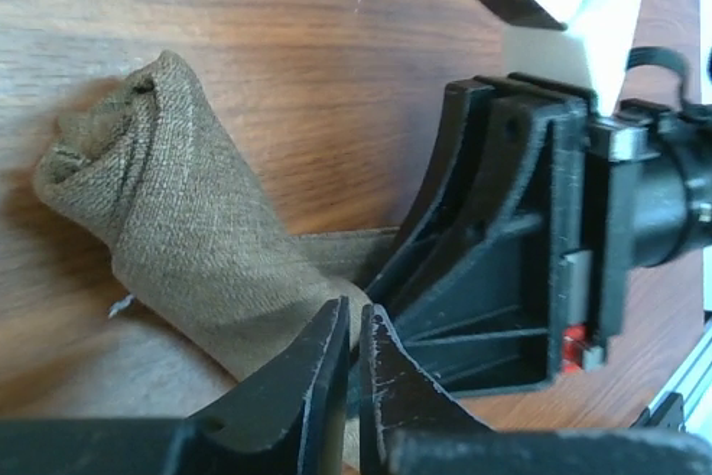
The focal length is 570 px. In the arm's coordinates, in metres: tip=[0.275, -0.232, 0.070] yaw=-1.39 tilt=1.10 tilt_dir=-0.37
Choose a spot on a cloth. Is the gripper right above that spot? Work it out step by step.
Cloth: at (143, 168)
Going straight down, the gripper lands at: (355, 317)
Offset right in the picture: about -0.047 m
Offset up in the picture: about 0.037 m
Picture right, in the arm's axes = (cos(yaw), sin(yaw)) = (cos(-1.39), sin(-1.39)) = (0.180, -0.984)
Picture up, in the arm's axes = (-sin(yaw), cos(yaw)) = (0.984, 0.180)
Move = offset right * picture right + offset up * picture up = -0.047 * (0.180, -0.984) + 0.037 * (0.984, 0.180) = (0.028, 0.053) m
New position = tip + move = (0.275, -0.232) + (0.028, 0.053) = (0.303, -0.179) m
Length of the move = sqrt(0.028^2 + 0.053^2) = 0.060 m
Lined up (within 0.02 m)? 0.060 >= 0.02, so no
